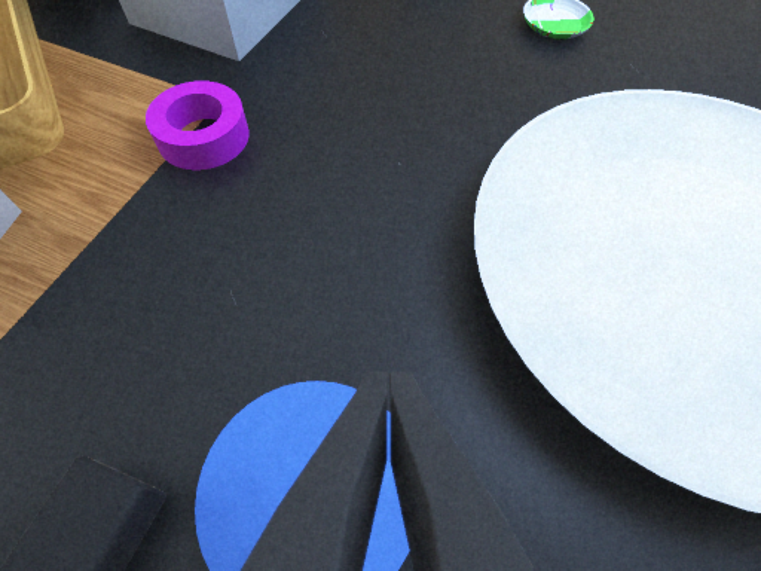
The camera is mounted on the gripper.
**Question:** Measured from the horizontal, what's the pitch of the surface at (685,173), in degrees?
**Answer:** 0

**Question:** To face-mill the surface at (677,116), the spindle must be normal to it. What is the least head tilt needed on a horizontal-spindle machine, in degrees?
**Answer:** 59

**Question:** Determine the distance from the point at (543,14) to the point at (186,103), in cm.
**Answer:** 26.8

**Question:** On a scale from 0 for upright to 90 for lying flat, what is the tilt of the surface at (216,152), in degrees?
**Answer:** 0

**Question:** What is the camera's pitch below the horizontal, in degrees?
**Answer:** 60

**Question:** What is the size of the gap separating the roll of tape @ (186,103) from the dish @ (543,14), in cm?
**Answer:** 21.6

